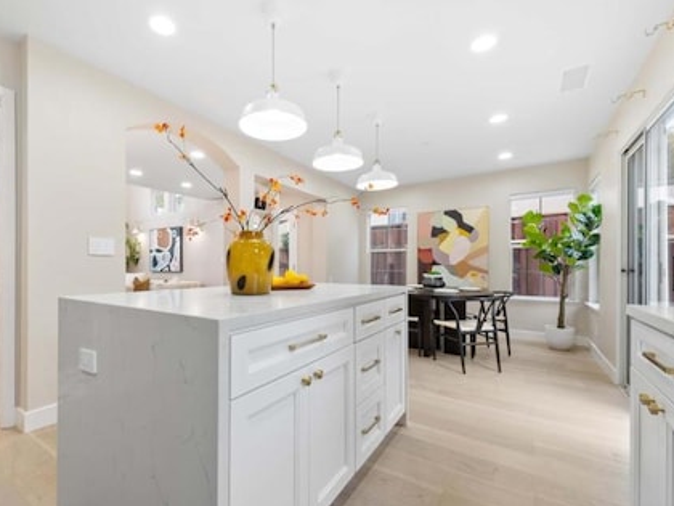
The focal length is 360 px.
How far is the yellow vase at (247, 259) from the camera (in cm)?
152.7
